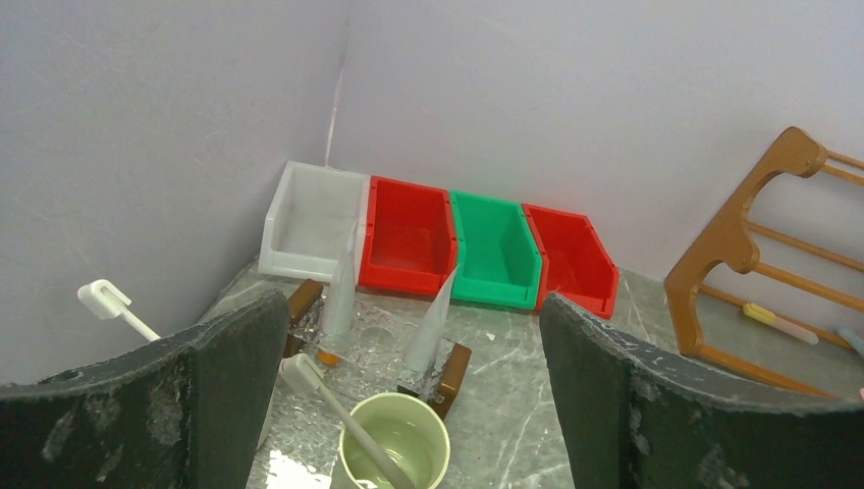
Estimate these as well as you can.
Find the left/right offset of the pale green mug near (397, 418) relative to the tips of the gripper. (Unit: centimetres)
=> left 2.3 centimetres
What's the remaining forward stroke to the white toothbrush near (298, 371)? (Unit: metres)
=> 0.044 metres
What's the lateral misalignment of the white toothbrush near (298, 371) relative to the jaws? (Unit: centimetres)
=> left 8.7 centimetres
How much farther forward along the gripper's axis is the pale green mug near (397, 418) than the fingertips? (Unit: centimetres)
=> 4.4 centimetres
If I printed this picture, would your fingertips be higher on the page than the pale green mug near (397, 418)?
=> yes
